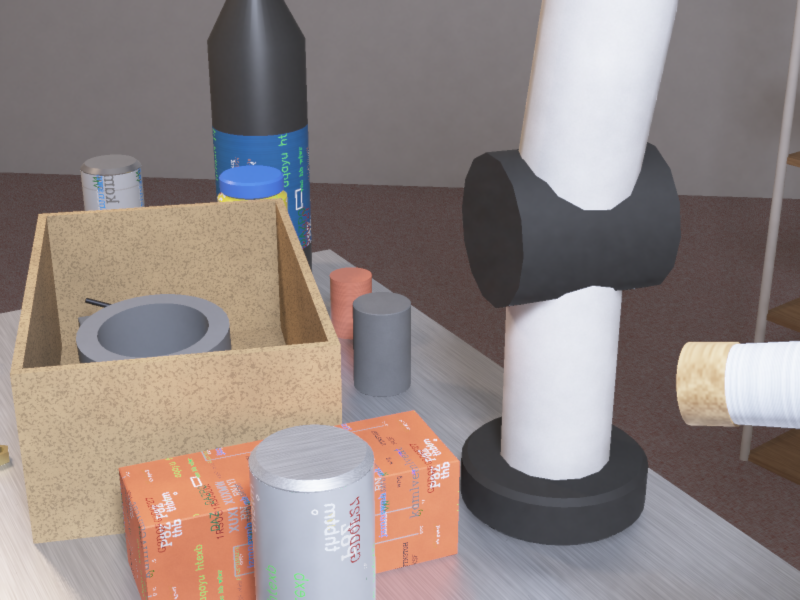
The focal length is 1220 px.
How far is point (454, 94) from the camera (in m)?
3.79
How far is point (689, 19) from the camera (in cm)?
363.1
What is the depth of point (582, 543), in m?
0.77
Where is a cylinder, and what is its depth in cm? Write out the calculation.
Position in the image: (344, 296)
Opposite edges: (351, 267), (351, 338)
Size in the image = 338 − 267 = 71 px
Actual size ≈ 6.2 cm
Distance from the camera = focal length × actual size ÷ size in the image = 1220 × 6.2 ÷ 71 = 106.5 cm
